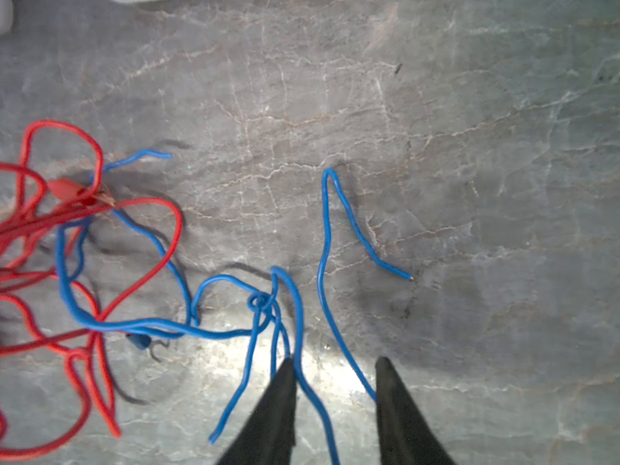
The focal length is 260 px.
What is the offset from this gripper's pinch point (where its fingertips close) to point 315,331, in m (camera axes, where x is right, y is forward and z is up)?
(-0.005, 0.042, 0.000)

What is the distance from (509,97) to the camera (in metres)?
0.112

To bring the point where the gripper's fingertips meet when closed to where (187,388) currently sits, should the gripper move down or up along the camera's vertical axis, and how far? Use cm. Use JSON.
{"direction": "down", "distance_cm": 3.4}

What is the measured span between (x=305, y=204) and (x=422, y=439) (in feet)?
0.334

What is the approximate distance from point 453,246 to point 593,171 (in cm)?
6.8

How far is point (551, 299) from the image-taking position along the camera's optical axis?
11.0 centimetres

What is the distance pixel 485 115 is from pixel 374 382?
133mm

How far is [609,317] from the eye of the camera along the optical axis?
104 millimetres

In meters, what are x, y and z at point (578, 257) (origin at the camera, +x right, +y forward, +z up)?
(0.122, 0.107, -0.011)

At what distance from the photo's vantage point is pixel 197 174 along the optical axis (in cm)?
15.3

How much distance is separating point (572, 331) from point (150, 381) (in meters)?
0.219

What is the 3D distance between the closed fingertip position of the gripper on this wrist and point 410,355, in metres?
0.052

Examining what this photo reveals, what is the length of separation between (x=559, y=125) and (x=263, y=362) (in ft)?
0.595

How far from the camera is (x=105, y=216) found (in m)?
0.168

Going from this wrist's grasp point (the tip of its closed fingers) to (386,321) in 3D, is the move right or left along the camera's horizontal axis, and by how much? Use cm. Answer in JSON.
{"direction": "right", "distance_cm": 3.0}

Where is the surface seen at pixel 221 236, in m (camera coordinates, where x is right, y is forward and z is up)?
(-0.048, 0.150, -0.002)

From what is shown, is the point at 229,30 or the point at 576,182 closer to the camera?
the point at 576,182

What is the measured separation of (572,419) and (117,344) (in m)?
0.239

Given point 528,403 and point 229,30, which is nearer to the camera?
point 528,403

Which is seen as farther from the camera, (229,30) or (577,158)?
(229,30)

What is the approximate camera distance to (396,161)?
0.126 meters

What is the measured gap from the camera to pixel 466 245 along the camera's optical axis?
0.389ft

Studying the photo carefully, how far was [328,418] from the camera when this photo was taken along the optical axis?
136mm

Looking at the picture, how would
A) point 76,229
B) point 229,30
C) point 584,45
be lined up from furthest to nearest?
point 76,229
point 229,30
point 584,45

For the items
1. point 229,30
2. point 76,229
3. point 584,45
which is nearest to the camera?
point 584,45

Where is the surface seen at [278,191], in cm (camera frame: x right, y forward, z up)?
(-1.6, 14.1, 2.1)

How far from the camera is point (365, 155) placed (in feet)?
0.424
